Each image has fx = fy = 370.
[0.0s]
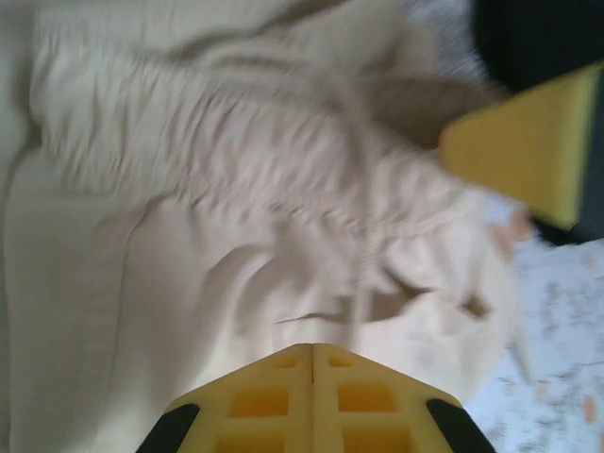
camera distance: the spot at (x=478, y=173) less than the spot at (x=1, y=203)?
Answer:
Yes.
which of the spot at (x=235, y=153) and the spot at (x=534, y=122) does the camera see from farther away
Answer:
spot at (x=235, y=153)
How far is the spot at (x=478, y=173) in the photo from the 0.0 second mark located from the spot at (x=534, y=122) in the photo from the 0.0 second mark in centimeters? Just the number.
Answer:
1.9
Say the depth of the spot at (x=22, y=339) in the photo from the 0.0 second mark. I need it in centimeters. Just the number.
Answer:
13.2
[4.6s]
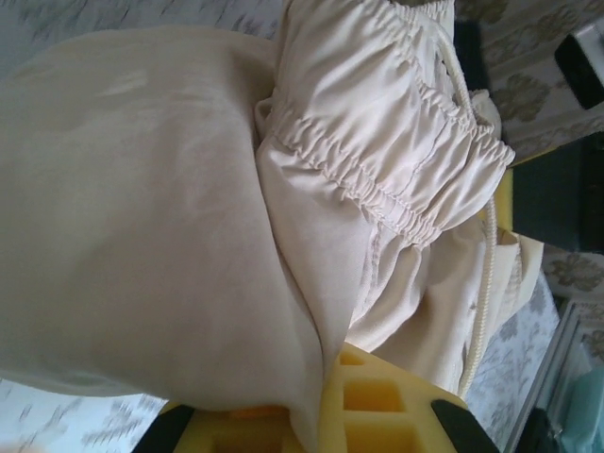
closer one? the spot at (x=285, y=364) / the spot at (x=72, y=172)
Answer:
spot at (x=285, y=364)
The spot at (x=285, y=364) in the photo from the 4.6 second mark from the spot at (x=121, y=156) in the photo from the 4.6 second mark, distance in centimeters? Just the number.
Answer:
6.7
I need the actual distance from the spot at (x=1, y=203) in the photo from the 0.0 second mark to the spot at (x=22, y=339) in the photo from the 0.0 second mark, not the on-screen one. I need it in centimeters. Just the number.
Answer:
5.0
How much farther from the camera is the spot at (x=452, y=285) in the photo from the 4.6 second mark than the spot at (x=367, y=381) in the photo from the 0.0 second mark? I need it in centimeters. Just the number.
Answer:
10.5
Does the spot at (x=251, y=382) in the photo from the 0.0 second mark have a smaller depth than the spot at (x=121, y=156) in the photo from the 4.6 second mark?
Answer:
Yes.
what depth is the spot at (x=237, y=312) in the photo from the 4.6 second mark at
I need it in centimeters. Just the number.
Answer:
7.0
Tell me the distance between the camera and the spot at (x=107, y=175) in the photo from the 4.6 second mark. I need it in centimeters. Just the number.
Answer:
8.9
